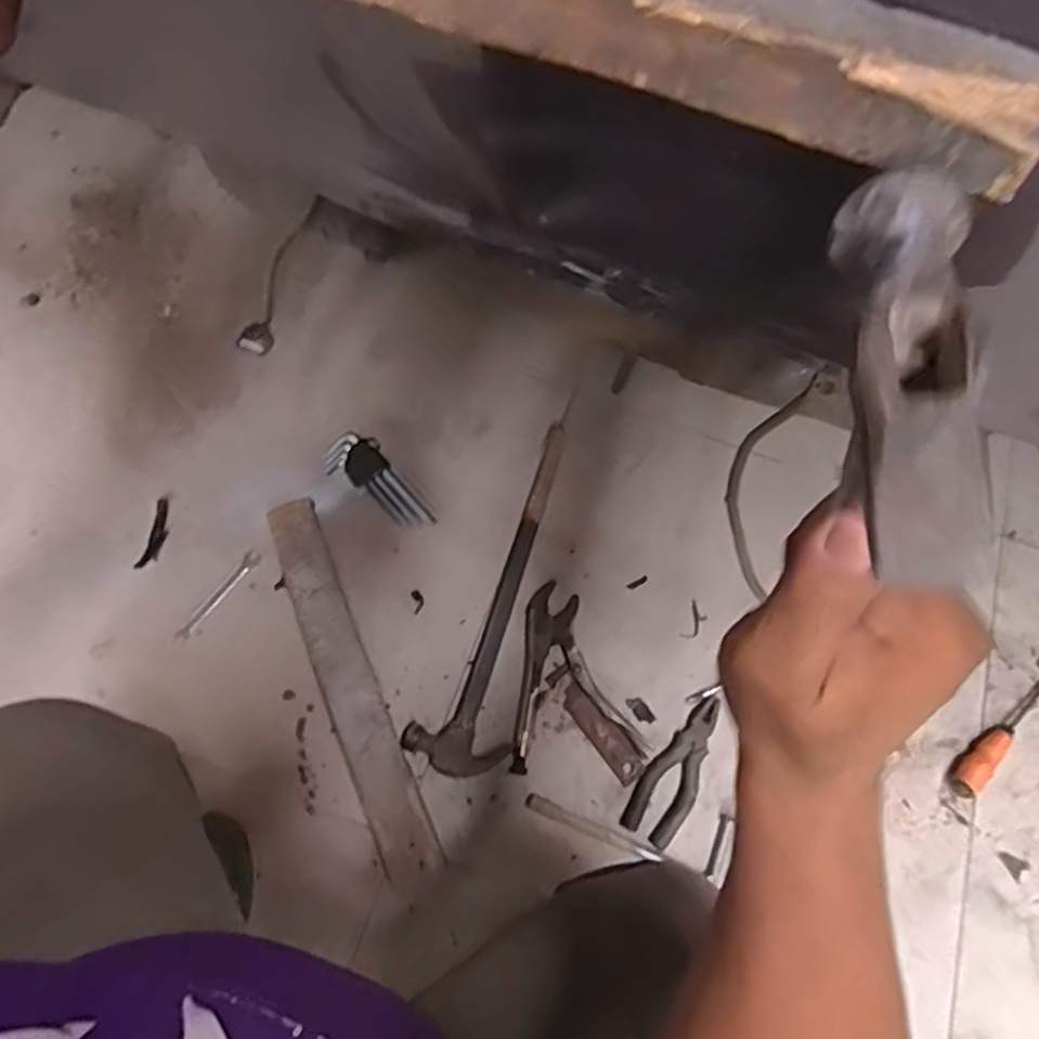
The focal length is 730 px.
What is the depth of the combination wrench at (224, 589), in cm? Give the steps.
Edge pixels: (259, 553), (176, 638)
True size across the line of sight ≈ 14.3 cm
Size in pixels = √((259 − 176)² + (638 − 553)²) = 119 px
Distance = focal length × true size / size in pixels = 730 × 14.3 / 119 = 87.7 cm
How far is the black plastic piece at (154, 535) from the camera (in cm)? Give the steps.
Edge pixels: (167, 496), (141, 569)
True size across the line of sight ≈ 9.5 cm
Size in pixels = √((167 − 141)² + (569 − 496)²) = 77 px
Distance = focal length × true size / size in pixels = 730 × 9.5 / 77 = 90.1 cm
